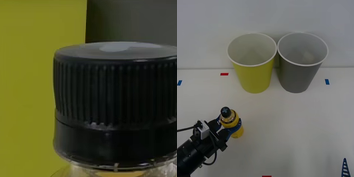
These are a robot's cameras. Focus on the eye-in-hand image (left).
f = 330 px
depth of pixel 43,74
About 10.7 inches.
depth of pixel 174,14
About 14.3 inches.
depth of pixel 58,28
About 10.8 inches.
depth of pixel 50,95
About 11.1 inches.
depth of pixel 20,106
About 10.7 inches.
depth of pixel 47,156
About 11.7 inches.
